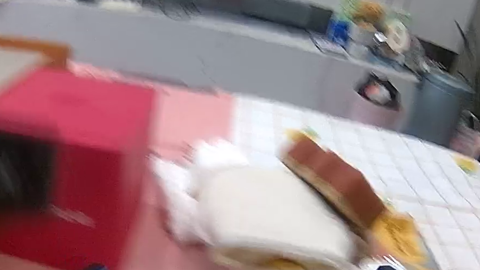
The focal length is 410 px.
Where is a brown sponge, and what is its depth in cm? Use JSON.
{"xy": [340, 184], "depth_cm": 32.8}
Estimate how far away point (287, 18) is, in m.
1.947
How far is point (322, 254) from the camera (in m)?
0.261
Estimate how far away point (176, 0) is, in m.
1.909
